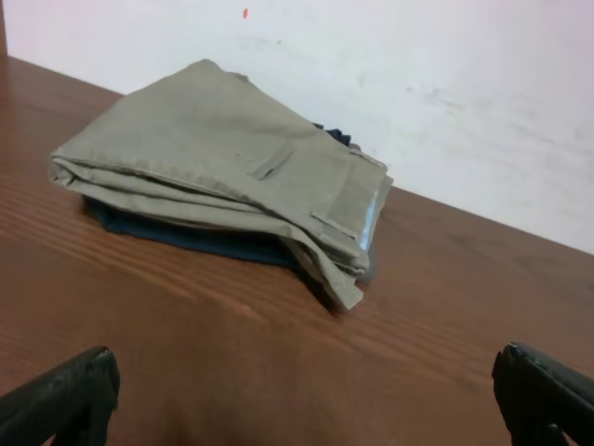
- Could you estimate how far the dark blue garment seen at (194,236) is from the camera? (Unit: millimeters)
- 370 millimeters.
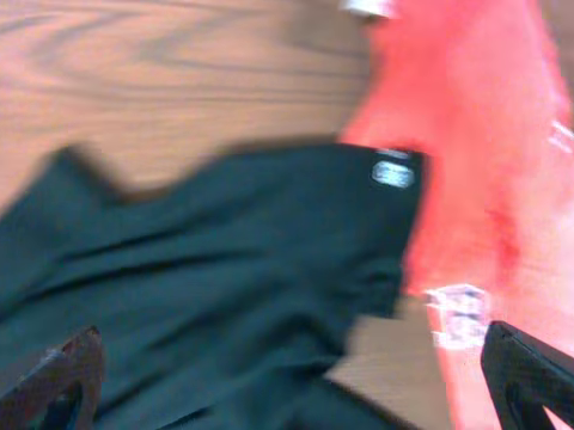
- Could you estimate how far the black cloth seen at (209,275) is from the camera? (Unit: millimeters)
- 350 millimeters.
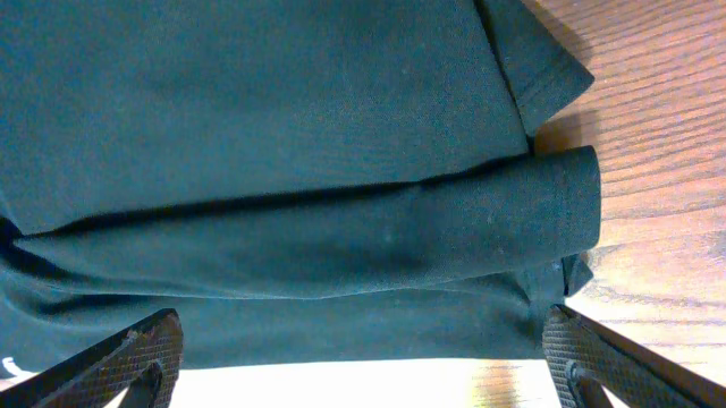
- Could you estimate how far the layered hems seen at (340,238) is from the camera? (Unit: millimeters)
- 208 millimeters.
